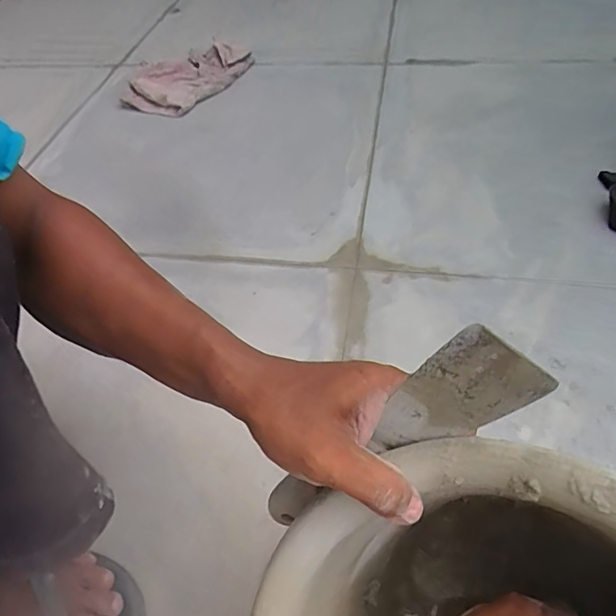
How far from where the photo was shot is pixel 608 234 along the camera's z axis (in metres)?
0.650

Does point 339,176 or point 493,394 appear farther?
point 339,176

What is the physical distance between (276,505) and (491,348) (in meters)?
0.178

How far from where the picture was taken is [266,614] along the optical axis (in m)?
0.253

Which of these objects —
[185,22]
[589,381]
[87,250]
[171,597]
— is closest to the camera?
[87,250]

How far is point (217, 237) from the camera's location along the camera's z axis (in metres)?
0.680

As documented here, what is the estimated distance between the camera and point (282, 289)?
2.037ft

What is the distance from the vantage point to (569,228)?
65.8 cm

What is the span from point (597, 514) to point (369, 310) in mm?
401

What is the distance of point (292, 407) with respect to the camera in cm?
24.2

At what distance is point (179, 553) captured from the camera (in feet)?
1.429

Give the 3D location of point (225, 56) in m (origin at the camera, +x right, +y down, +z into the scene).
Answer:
(-0.165, -0.505, 0.992)

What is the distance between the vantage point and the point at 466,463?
0.742ft

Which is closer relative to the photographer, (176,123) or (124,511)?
(124,511)

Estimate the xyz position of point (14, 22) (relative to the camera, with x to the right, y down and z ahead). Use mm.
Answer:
(-877, -853, 1475)

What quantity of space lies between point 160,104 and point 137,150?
150 mm

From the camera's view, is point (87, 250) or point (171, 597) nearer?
point (87, 250)

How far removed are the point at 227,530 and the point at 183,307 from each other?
243 millimetres

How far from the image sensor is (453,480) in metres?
0.230

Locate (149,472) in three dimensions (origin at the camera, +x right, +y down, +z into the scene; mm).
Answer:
(-154, 160, 480)

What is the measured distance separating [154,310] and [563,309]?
47.1 centimetres

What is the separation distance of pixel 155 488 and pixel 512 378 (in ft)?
1.241

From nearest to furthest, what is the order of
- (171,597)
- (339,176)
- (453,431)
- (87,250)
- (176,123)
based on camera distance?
(453,431) → (87,250) → (171,597) → (339,176) → (176,123)
